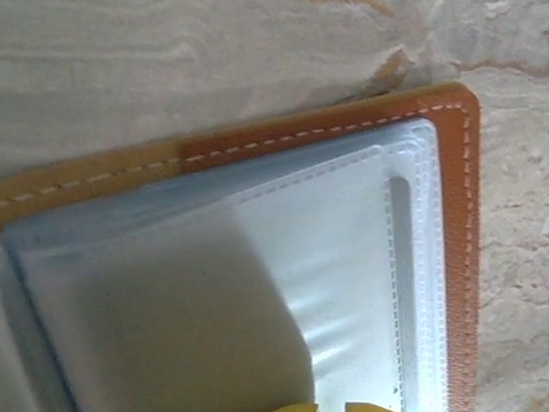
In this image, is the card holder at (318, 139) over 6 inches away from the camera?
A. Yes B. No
B

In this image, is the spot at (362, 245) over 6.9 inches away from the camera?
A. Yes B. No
B

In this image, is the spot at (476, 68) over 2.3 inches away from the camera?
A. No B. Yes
B

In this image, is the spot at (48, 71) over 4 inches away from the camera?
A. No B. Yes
A

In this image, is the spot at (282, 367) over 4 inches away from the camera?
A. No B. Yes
A

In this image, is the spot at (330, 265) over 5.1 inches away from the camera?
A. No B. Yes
A

